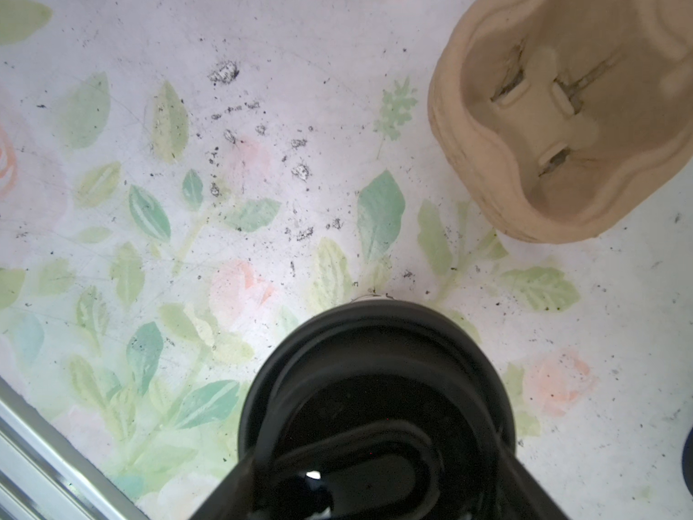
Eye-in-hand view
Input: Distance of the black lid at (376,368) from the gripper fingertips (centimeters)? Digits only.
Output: 3.3
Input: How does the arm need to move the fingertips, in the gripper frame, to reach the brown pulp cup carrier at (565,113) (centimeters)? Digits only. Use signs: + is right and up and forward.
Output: +10.3, +9.0, +12.4
